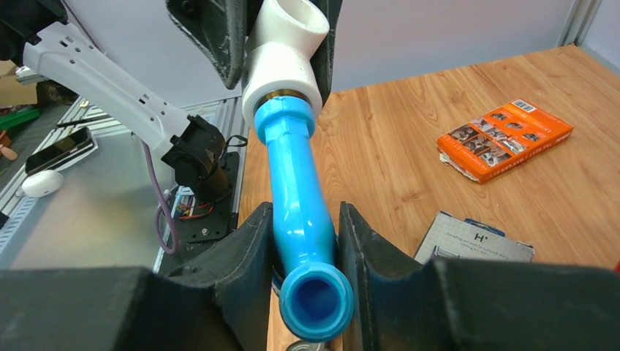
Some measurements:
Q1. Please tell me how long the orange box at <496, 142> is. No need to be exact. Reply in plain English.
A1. Around 0.18m, longest side.

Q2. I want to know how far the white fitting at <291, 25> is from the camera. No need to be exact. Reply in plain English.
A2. Estimated at 0.14m.

